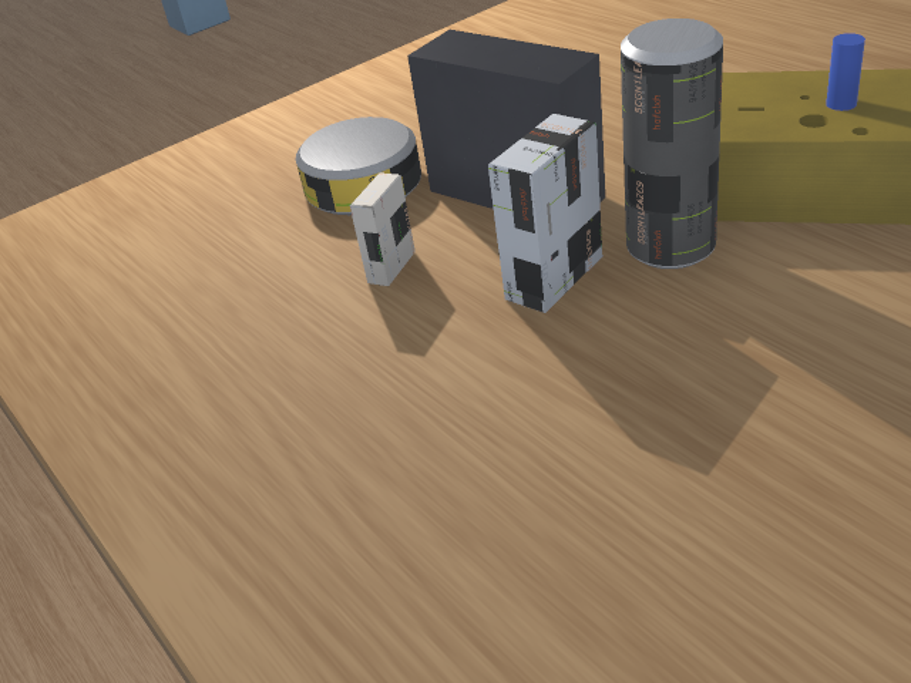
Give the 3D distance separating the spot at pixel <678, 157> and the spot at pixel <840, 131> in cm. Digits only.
11.3
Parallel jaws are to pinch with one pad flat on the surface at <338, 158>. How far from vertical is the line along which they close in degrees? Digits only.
0
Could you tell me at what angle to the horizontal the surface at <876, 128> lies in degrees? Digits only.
1
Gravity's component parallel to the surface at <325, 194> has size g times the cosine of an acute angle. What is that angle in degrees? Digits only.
0
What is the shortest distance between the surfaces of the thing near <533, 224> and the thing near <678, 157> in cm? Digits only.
1.5
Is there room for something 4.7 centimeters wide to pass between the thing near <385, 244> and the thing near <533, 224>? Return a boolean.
True
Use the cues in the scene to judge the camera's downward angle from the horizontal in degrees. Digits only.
38
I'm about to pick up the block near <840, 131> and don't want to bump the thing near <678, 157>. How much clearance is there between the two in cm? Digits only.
0.4
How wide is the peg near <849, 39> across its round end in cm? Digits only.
1.7
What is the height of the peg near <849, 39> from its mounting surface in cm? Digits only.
4.1
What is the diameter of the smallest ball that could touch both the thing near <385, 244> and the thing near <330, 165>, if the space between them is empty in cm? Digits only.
4.9
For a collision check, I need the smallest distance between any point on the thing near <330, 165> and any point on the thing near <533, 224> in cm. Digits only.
12.8
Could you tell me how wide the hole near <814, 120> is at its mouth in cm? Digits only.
1.7
